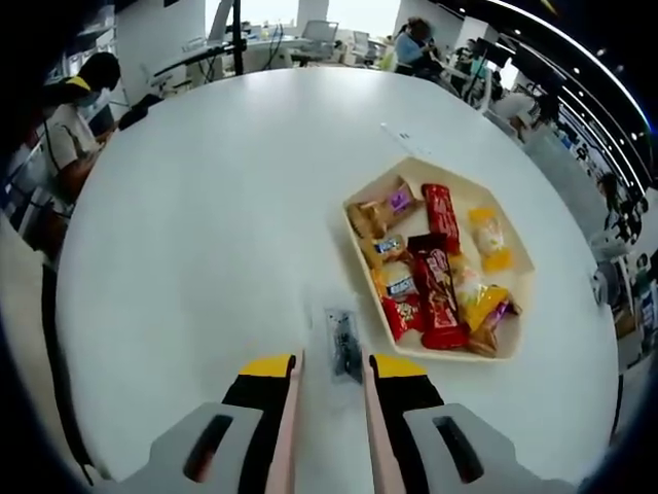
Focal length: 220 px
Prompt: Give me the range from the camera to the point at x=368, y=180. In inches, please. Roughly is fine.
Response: around 9 inches

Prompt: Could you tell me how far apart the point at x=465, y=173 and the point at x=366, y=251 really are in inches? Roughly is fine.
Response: around 10 inches

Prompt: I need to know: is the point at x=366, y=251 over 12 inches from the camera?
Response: nope

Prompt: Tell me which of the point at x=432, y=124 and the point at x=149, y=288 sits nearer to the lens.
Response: the point at x=149, y=288

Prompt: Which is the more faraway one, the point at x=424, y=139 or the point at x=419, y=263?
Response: the point at x=424, y=139

